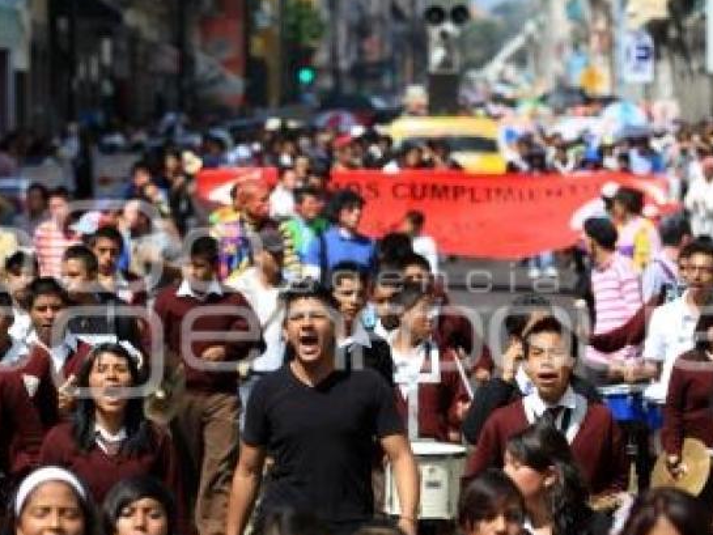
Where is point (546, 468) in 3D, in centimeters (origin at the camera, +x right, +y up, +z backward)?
(54, -58, -821)

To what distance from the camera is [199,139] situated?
5490cm

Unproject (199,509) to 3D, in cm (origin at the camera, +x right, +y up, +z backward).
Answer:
(-68, -104, -1232)

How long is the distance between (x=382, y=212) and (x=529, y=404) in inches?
644

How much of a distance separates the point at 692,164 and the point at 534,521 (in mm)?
23808

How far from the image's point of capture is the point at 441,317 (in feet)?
42.4

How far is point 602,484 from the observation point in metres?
9.57

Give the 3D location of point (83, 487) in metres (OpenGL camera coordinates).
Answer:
(-0.65, -0.52, -6.75)

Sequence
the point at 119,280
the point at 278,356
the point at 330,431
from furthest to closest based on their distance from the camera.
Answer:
the point at 119,280
the point at 278,356
the point at 330,431

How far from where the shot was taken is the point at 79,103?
6978 centimetres

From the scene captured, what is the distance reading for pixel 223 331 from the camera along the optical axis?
12882mm

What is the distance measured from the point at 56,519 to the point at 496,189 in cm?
1937

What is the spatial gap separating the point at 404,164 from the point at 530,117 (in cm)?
4466

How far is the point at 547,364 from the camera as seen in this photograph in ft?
31.4

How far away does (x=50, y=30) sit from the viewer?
62.4 metres

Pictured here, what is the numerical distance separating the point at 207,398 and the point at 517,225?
13.4 metres

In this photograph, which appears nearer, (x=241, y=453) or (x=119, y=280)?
(x=241, y=453)

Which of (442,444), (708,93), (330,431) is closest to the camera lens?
(330,431)

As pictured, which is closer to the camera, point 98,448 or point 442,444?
point 98,448

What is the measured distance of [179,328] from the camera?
13051mm

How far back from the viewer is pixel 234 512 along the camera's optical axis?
30.2 feet

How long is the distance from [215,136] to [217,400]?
115ft

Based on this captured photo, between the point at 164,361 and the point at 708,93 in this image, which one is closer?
the point at 164,361
